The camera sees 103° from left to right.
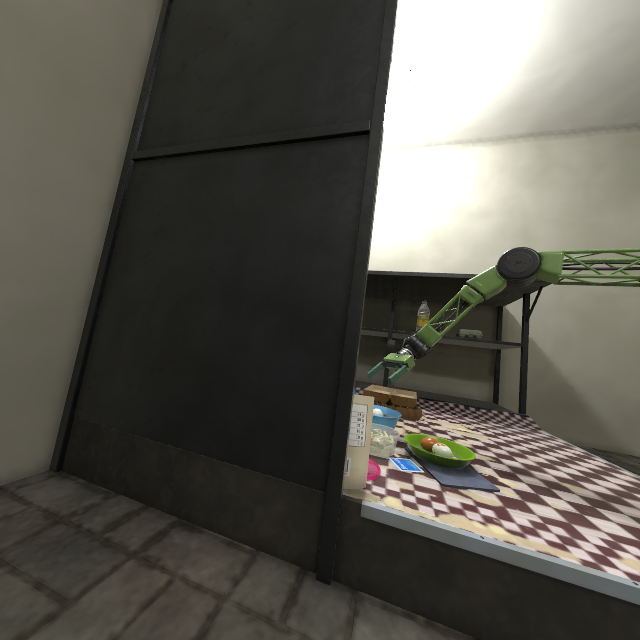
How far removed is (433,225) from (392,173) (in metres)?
0.692

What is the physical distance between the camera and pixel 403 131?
230.5cm

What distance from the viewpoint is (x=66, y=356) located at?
2.350ft

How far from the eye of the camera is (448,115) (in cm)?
210.3

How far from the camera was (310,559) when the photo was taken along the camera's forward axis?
0.496m

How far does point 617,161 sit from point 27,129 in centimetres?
345.2

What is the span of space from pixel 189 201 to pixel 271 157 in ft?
0.880

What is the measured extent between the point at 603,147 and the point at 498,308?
1.549 meters

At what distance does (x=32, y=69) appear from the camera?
601 mm

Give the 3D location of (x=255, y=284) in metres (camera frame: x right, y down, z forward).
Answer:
(-0.159, -0.088, 0.621)

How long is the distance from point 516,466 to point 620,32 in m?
2.535

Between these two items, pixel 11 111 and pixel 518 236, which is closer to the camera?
pixel 11 111

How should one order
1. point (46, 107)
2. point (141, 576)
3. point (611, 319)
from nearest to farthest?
point (141, 576), point (46, 107), point (611, 319)

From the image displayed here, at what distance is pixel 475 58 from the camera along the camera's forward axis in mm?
1695

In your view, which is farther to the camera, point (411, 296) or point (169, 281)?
point (411, 296)

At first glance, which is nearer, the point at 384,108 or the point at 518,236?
the point at 384,108

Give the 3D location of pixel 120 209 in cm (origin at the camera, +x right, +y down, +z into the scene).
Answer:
(-62.5, -34.6, 78.8)

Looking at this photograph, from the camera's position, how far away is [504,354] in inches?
79.00

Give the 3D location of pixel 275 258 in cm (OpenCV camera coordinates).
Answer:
(-10.9, -15.1, 61.7)

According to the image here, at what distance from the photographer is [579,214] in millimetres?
2009

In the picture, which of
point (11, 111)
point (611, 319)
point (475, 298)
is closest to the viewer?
point (11, 111)

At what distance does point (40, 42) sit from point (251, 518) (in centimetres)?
122.2

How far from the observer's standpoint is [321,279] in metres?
0.575
